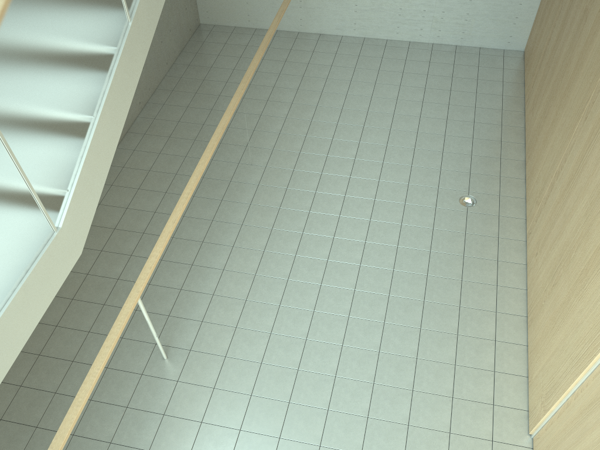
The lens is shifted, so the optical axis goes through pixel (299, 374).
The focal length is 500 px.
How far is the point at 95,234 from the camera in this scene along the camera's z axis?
16.9 ft

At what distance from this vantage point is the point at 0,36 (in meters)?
2.22

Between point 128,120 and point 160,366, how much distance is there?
3621mm

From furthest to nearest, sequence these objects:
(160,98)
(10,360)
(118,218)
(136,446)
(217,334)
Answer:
(160,98) > (118,218) > (217,334) > (136,446) > (10,360)

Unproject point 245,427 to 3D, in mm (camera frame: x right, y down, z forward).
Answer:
(-431, 425, 3958)

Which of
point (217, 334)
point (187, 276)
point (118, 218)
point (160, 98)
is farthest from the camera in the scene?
point (160, 98)

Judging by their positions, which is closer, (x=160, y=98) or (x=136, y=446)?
(x=136, y=446)

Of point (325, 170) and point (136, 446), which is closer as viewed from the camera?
point (136, 446)

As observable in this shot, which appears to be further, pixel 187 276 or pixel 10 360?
pixel 187 276

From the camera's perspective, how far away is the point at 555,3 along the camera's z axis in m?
5.51

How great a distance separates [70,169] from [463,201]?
13.0 feet

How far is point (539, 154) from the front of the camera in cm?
505

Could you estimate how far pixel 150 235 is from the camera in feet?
16.8

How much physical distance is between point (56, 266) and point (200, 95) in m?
4.71

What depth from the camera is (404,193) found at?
5.37 metres

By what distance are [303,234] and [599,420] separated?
3272mm

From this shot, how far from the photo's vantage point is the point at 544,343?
387 centimetres

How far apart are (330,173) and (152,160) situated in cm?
209

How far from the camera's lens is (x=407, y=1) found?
21.9ft

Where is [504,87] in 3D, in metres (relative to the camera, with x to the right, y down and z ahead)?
(2.63, -3.67, 6.38)

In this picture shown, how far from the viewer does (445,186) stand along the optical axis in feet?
17.8

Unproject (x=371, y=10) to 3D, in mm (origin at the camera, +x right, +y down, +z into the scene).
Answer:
(987, -4994, 6846)

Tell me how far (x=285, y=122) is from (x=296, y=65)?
132cm
